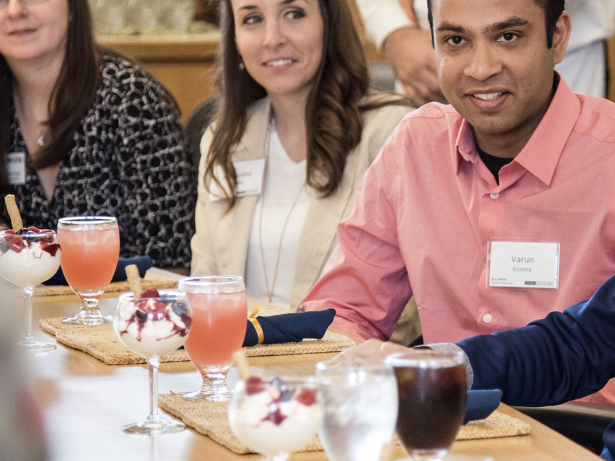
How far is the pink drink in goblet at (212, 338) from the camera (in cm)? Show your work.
Edge pixels: (211, 275), (218, 401)
Physical size ≈ 13.4 cm
Apparent size = √((218 − 211)² + (401 − 275)²) = 126 px
Focal length ≈ 2990 px
Depth = focal length × physical size ÷ apparent size = 2990 × 13.4 ÷ 126 = 318.0 cm
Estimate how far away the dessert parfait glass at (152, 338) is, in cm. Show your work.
Edge pixels: (154, 289), (147, 433)
Physical size ≈ 15.1 cm
Apparent size = √((154 − 147)² + (433 − 289)²) = 144 px
Depth = focal length × physical size ÷ apparent size = 2990 × 15.1 ÷ 144 = 313.5 cm
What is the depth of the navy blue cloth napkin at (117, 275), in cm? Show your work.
Edge pixels: (42, 283), (152, 264)
Physical size ≈ 14.2 cm
Apparent size = √((152 − 42)² + (283 − 264)²) = 112 px
Depth = focal length × physical size ÷ apparent size = 2990 × 14.2 ÷ 112 = 379.1 cm
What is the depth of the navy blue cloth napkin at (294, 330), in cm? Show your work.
Edge pixels: (245, 332), (332, 322)
Physical size ≈ 10.0 cm
Apparent size = √((332 − 245)² + (332 − 322)²) = 88 px
Depth = focal length × physical size ÷ apparent size = 2990 × 10.0 ÷ 88 = 339.8 cm
